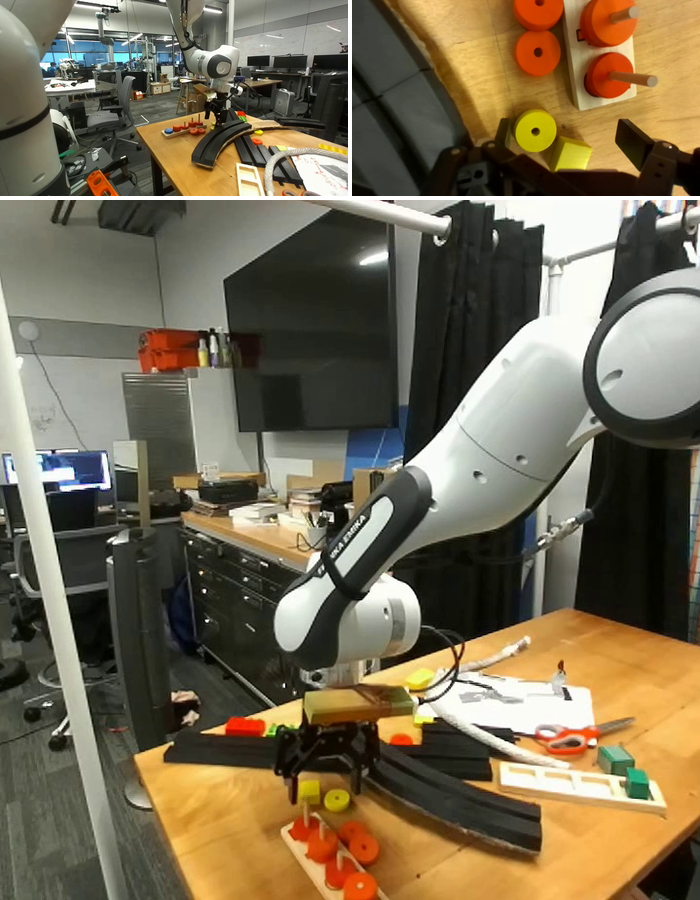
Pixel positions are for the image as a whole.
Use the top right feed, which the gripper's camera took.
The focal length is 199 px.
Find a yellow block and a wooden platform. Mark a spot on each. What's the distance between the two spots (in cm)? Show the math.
Yellow block: pixel (573, 155), depth: about 17.2 cm
Wooden platform: pixel (579, 65), depth: about 16.2 cm
Difference across the image: about 7.6 cm
Depth difference = 17.2 - 16.2 = 1.0 cm
Total distance = sqrt(difference across the image^2 + depth difference^2) = sqrt(7.6^2 + 1.0^2) = 7.7 cm
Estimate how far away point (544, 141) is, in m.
0.170
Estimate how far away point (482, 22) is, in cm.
15.6
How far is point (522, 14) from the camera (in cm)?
14.3
